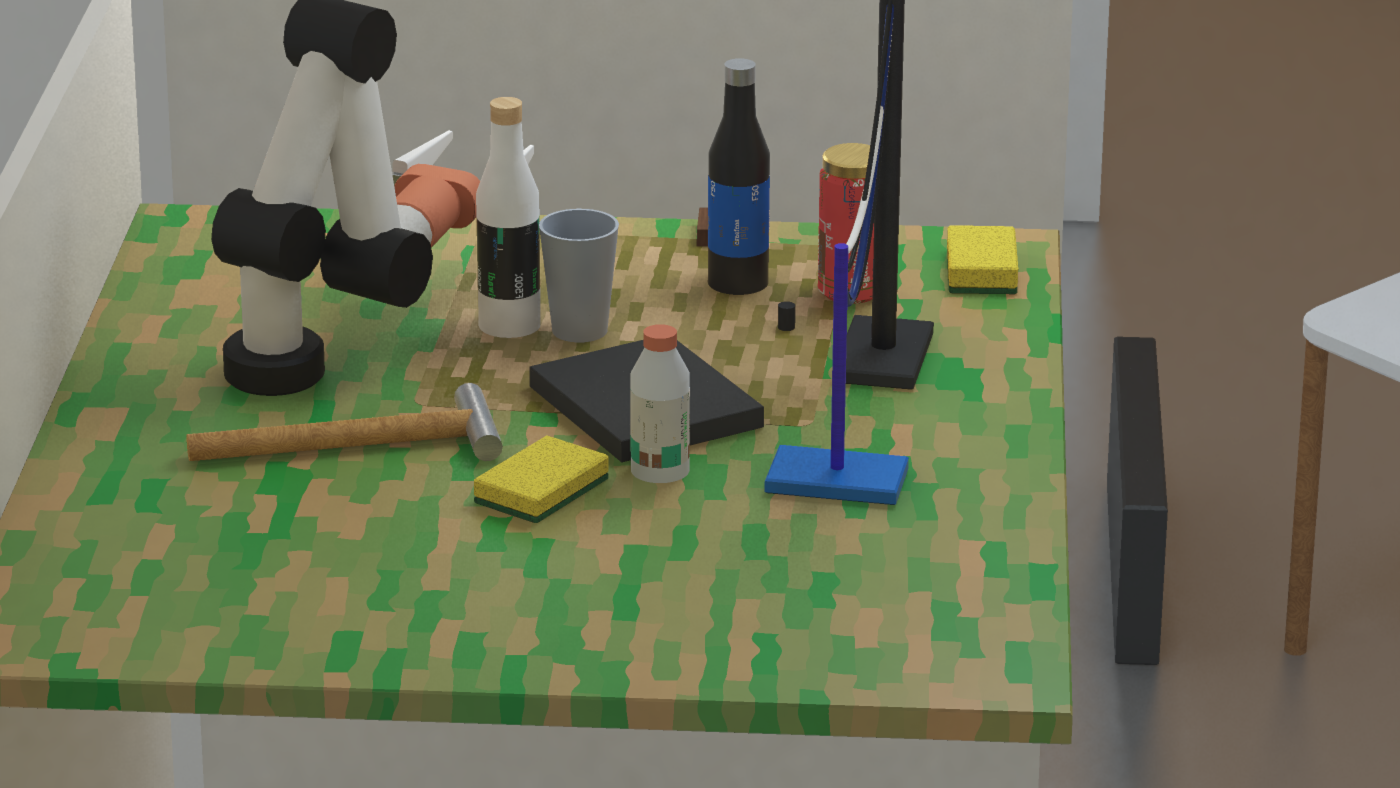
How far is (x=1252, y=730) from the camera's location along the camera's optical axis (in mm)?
5373

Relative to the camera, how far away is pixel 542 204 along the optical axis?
15.653ft

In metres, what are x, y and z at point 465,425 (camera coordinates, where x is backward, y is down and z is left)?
(-4.038, 0.029, 0.214)

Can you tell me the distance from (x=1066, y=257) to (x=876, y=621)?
2.948 metres

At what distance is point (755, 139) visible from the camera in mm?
4280

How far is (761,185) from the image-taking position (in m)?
4.296

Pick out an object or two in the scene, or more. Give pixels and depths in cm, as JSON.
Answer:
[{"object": "box", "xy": [608, 396], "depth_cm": 408.0}, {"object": "sponge", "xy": [541, 479], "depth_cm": 392.4}]

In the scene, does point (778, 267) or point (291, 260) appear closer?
point (291, 260)

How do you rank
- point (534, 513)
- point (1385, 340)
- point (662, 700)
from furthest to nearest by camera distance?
point (1385, 340)
point (534, 513)
point (662, 700)

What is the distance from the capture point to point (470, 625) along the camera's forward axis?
3.733 meters

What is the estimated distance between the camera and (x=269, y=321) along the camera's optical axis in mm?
4114

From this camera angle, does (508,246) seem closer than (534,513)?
No

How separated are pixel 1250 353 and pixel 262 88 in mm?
2056

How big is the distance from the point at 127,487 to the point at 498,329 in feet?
1.481

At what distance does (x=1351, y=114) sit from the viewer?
281.48 inches

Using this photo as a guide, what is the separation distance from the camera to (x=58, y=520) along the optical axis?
390.2 centimetres

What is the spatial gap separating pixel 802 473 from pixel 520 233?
16.62 inches

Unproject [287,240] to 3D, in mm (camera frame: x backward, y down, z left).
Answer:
(-4065, -141, 379)
